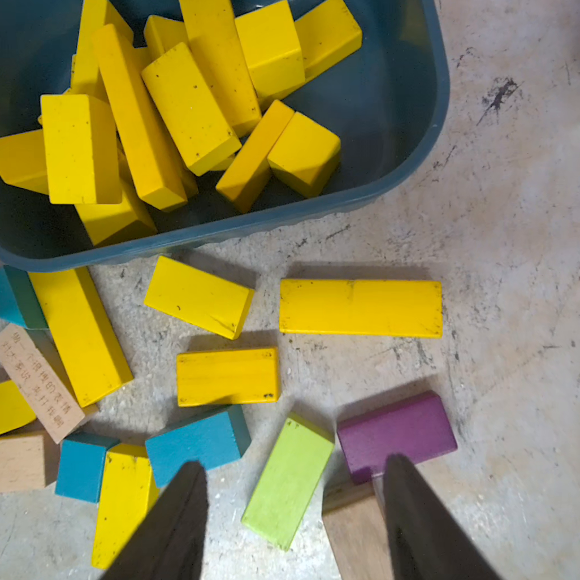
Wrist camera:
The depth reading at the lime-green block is 21.0 cm.
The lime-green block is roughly 3.0 cm across.
